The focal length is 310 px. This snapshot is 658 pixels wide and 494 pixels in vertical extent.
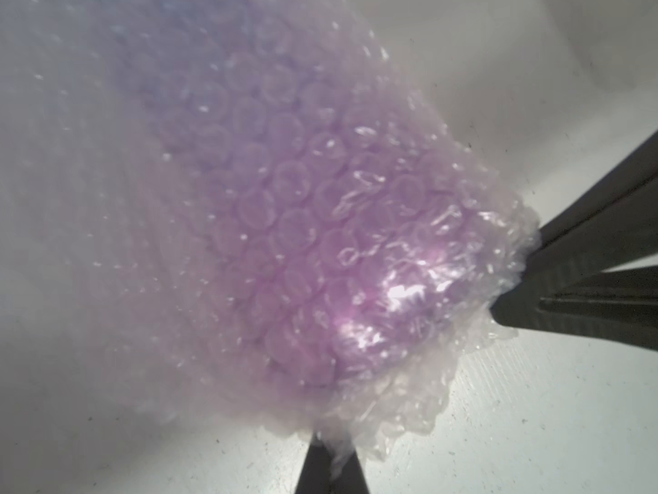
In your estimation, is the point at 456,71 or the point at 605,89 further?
the point at 605,89

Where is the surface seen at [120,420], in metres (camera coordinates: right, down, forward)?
(-0.103, 0.080, 0.141)

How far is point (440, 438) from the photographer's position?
0.186 metres

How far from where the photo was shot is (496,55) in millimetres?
237

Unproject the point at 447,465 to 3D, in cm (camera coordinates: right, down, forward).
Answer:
(6.9, 12.0, 18.4)

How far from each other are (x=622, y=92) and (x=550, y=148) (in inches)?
3.48

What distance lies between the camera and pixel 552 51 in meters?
0.251

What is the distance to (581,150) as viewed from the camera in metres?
0.244

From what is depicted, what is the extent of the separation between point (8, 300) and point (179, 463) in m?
0.112

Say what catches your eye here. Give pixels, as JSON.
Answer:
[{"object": "bubble wrap", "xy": [326, 220]}]

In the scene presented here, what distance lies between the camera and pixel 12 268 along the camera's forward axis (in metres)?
0.133

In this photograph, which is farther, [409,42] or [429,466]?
[409,42]

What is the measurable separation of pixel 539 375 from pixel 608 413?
5.7 centimetres

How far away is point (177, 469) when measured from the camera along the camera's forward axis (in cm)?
14.5

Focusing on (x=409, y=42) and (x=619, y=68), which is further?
(x=619, y=68)

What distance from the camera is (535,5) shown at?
254 millimetres

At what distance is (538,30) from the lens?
251mm
